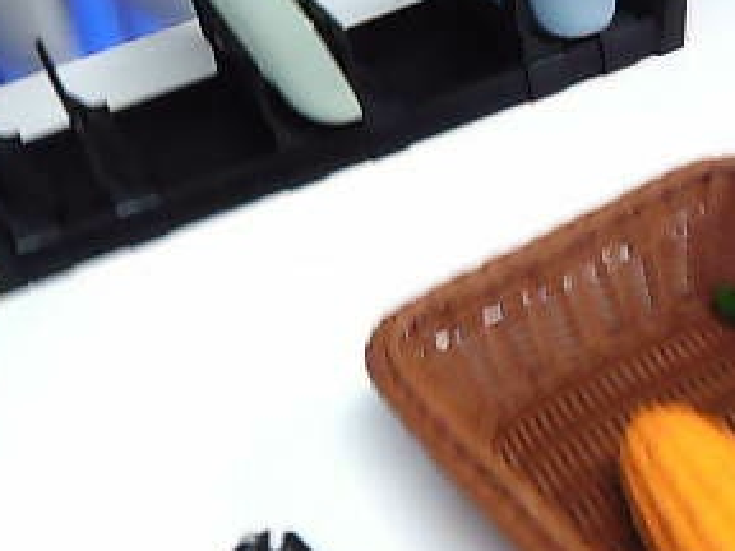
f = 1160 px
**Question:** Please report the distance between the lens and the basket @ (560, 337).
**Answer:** Somewhere near 47 centimetres.

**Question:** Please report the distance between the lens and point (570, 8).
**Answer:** Somewhere near 63 centimetres.

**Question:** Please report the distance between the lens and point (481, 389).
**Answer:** Somewhere near 46 centimetres.

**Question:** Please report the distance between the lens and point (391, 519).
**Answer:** Somewhere near 45 centimetres.

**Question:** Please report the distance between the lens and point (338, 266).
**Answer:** Somewhere near 58 centimetres.

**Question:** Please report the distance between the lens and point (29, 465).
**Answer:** Somewhere near 49 centimetres.

